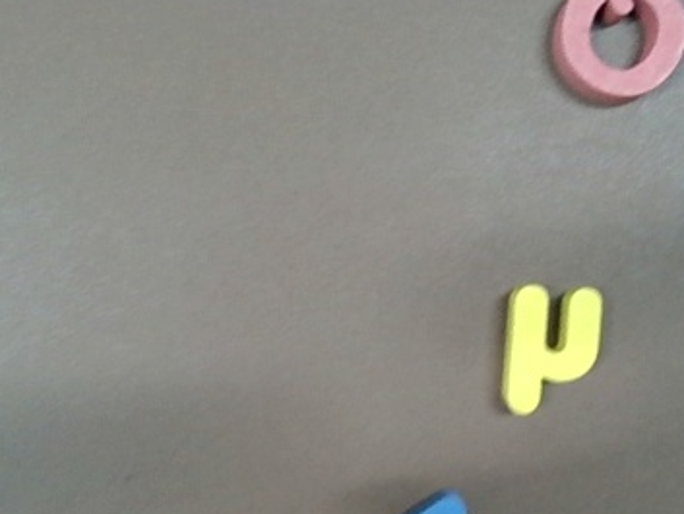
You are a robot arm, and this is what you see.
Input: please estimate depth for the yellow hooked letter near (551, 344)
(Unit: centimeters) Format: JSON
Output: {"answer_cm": 20.1}
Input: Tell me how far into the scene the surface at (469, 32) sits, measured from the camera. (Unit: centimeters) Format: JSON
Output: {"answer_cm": 20.4}
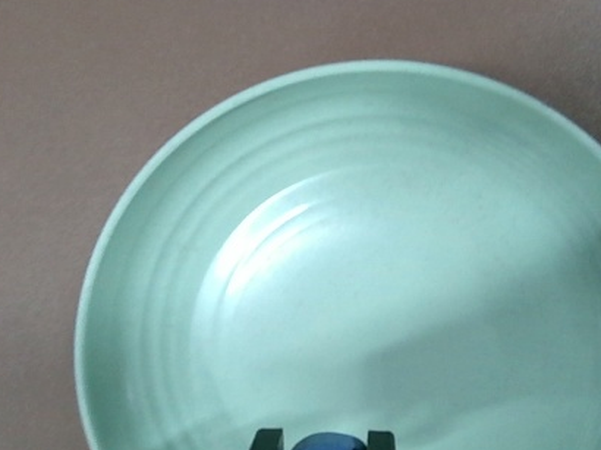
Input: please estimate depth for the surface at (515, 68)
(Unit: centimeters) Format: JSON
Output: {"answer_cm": 18.9}
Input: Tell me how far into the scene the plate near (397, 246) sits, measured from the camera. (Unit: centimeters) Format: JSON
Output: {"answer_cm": 19.5}
